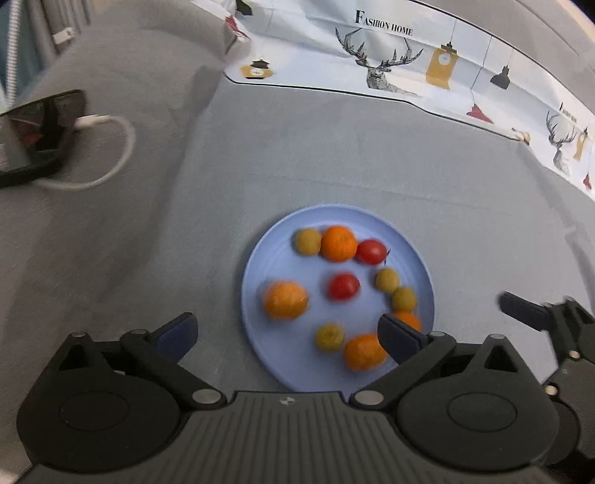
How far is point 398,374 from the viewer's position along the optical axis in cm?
6.9

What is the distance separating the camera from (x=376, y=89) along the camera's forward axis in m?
0.437

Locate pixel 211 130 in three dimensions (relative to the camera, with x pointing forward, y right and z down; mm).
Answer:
(336, -105, -158)

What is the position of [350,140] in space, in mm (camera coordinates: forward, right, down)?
(369, 86, -155)

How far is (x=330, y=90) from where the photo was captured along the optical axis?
0.415 meters

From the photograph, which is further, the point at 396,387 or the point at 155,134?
the point at 155,134

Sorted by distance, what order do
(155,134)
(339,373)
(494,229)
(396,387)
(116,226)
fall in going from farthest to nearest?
(494,229), (339,373), (155,134), (116,226), (396,387)

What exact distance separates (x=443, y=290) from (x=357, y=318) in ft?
0.401

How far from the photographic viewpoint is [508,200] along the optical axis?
37.4 centimetres

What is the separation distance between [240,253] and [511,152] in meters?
0.591

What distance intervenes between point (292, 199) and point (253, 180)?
51 millimetres

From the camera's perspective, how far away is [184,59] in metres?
0.237

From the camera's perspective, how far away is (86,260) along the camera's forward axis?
148 mm

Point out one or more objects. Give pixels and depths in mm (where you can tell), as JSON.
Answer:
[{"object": "light blue plate", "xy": [283, 357], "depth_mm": 232}, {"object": "white cable", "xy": [131, 140]}, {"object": "black phone", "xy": [34, 138]}]

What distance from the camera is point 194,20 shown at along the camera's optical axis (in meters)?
0.229

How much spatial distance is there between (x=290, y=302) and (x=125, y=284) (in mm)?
139

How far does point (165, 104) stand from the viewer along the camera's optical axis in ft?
0.712

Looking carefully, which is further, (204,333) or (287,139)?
(287,139)
